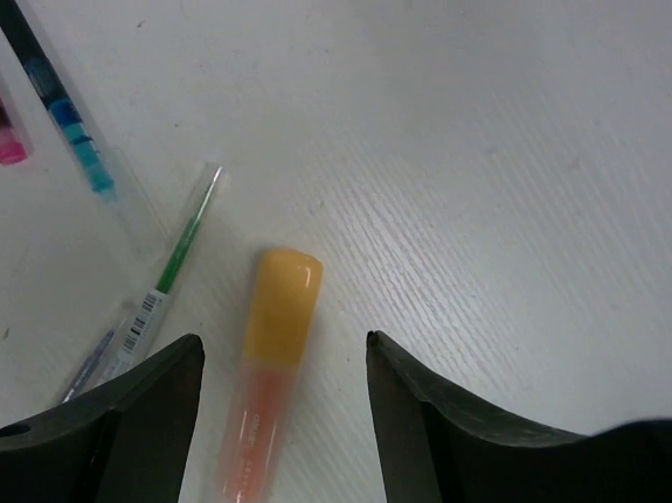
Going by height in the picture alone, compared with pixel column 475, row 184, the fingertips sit lower.
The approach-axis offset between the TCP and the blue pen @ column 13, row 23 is 98 mm.
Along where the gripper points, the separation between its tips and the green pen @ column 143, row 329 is 20 mm.
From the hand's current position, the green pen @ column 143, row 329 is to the left.
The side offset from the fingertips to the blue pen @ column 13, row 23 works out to 98 mm to the left.
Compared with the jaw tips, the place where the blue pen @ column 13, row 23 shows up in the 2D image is higher.
